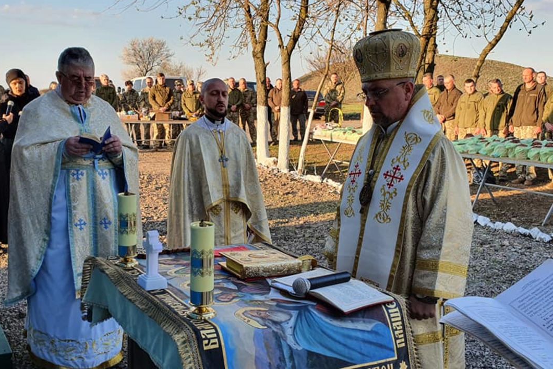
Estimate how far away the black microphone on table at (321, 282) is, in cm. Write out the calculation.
Opposite edges: (292, 287), (350, 279)
True size ≈ 22.9 cm
Apparent size = √((350 - 292)² + (287 - 279)²) = 59 px
Focal length ≈ 560 px
Distance from the camera = focal length × true size / apparent size = 560 × 22.9 / 59 = 217.4 cm
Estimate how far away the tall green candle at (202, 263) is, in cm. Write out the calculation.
Opposite edges: (202, 221), (201, 306)
True size ≈ 30.0 cm
Apparent size = √((202 - 201)² + (306 - 221)²) = 85 px
Distance from the camera = focal length × true size / apparent size = 560 × 30.0 / 85 = 197.6 cm
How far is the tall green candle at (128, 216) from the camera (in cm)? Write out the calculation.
Opposite edges: (128, 192), (129, 246)
True size ≈ 25.0 cm
Apparent size = √((129 - 128)² + (246 - 192)²) = 54 px
Distance from the camera = focal length × true size / apparent size = 560 × 25.0 / 54 = 259.3 cm
